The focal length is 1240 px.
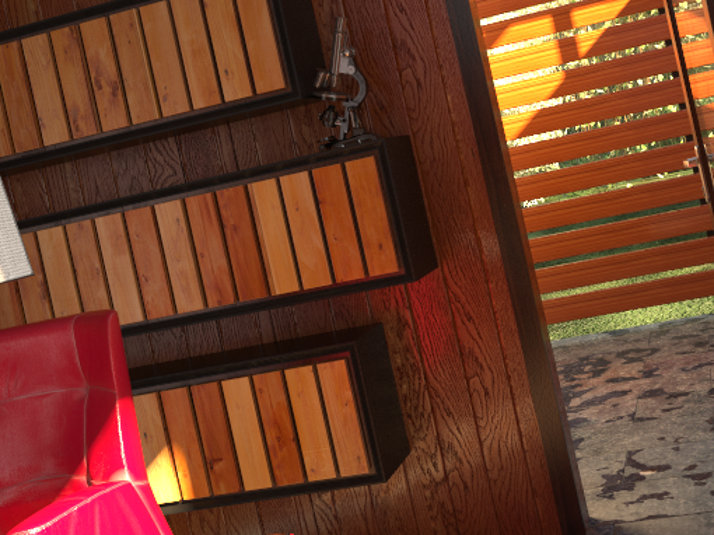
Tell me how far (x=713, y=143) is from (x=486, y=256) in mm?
823

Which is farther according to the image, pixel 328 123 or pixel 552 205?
pixel 552 205

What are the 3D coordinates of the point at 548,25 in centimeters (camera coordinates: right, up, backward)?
(102, 129, -657)

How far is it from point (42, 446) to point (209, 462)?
802 mm

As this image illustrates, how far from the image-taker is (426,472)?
3664mm

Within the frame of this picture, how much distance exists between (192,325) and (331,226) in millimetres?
713

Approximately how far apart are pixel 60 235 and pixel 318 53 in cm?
90

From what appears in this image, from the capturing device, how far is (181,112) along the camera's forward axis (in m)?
3.38

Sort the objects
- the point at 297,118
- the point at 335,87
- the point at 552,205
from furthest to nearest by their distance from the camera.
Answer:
the point at 552,205, the point at 297,118, the point at 335,87

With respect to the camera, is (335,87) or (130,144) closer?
(335,87)

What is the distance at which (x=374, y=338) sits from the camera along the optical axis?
3533 millimetres

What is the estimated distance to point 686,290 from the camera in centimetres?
657

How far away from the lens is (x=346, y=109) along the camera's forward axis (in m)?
3.37

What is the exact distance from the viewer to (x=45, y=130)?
3496 mm

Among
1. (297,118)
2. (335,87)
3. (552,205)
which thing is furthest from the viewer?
(552,205)

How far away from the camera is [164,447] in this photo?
3522 mm

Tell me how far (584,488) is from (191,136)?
5.45ft

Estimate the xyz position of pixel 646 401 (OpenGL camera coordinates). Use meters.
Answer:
(1.15, -0.53, -4.99)

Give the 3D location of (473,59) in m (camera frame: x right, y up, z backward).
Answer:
(0.33, 0.58, -3.46)

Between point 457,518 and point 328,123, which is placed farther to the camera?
point 457,518

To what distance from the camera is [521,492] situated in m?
3.60

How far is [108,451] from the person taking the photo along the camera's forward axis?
2517 millimetres

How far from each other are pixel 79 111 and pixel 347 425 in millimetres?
1148
